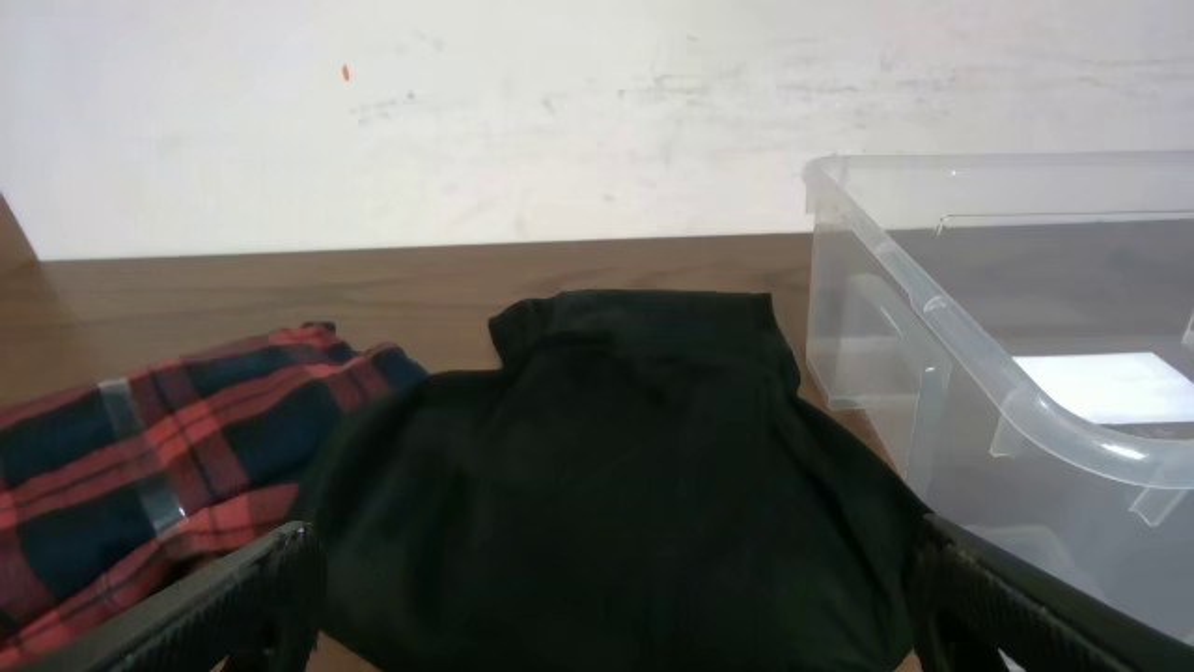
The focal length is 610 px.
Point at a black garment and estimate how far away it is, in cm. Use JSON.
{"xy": [594, 510], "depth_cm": 26.8}
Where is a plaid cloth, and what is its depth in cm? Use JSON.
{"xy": [155, 458], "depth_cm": 27.6}
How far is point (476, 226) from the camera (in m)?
0.601
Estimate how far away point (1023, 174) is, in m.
0.377
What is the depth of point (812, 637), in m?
0.229
